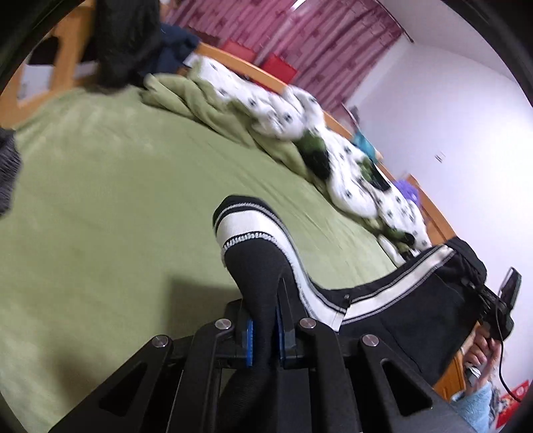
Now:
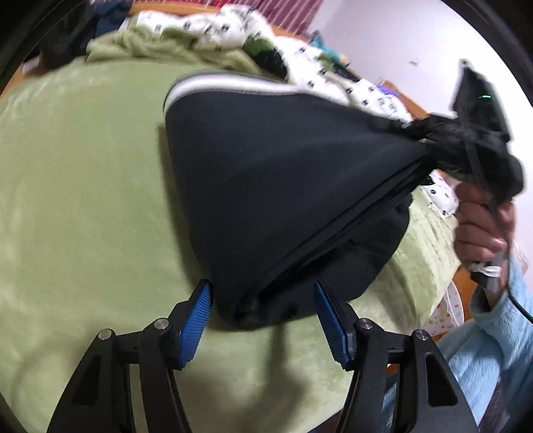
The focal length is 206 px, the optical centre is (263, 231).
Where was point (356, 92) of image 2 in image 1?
[385, 204]
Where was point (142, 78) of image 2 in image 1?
[205, 168]
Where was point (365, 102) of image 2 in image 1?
[390, 213]
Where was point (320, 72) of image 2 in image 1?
[357, 180]
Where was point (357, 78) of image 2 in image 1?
[387, 185]
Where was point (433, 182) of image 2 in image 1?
hidden
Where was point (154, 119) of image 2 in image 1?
hidden
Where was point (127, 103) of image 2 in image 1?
[198, 218]
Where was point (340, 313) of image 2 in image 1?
on the gripper
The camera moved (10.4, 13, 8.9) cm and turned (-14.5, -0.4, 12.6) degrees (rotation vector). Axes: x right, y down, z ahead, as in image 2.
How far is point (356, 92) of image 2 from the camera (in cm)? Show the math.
Same point in image 1: (385, 204)
Lens distortion: too large to triangulate
Depth: about 62.3 cm
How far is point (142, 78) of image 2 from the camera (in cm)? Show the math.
Same point in image 1: (205, 168)
Lens distortion: too large to triangulate
Depth: about 30.5 cm
